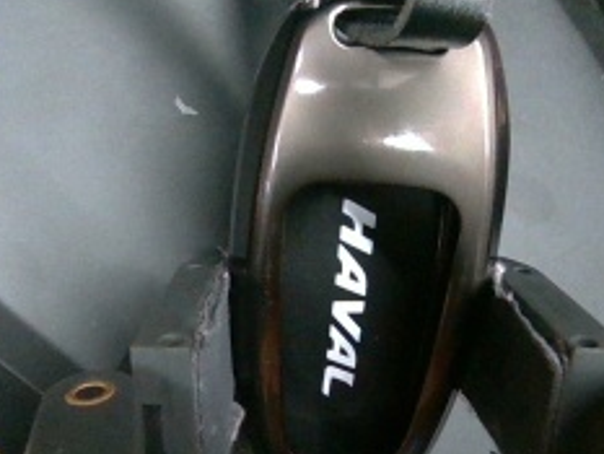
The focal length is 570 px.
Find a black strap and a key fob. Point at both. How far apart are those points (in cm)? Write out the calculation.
Black strap: at (436, 22), depth: about 6.4 cm
Key fob: at (371, 164), depth: about 7.1 cm
Difference across the image: about 1.6 cm
Depth difference = 7.1 - 6.4 = 0.7 cm
Total distance = sqrt(difference across the image^2 + depth difference^2) = sqrt(1.6^2 + 0.7^2) = 1.7 cm
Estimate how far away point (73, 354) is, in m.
0.104
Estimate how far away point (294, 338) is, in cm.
8.5
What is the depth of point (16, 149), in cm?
9.9
